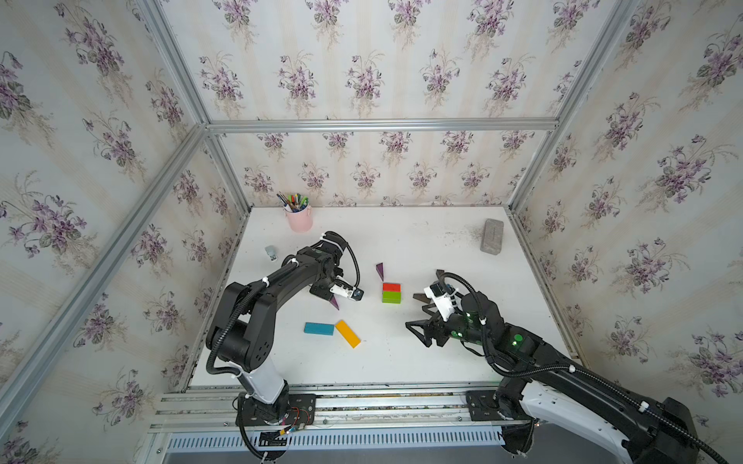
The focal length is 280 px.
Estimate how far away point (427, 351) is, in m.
0.84
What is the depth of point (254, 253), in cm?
107.0
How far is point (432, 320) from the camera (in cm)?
66.2
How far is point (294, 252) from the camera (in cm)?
107.2
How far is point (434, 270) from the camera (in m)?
1.01
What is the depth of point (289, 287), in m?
0.55
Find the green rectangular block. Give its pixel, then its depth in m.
(387, 296), 0.939 m
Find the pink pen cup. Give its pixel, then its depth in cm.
(299, 221), 108.3 cm
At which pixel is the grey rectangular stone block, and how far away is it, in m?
(491, 238), 1.085 m
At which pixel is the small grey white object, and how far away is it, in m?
(271, 251), 1.031 m
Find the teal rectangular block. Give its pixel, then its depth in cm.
(327, 329), 88.5 cm
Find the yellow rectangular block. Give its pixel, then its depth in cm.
(348, 334), 88.0 cm
